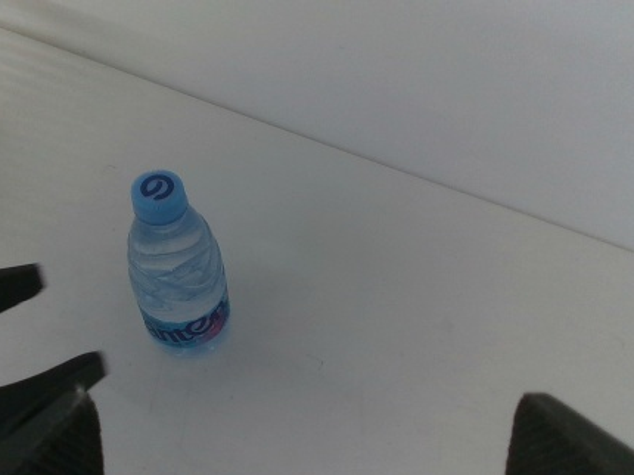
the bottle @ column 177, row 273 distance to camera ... 432 mm.
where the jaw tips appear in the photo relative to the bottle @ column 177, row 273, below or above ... Below.
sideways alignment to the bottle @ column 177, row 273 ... Left 67 mm.
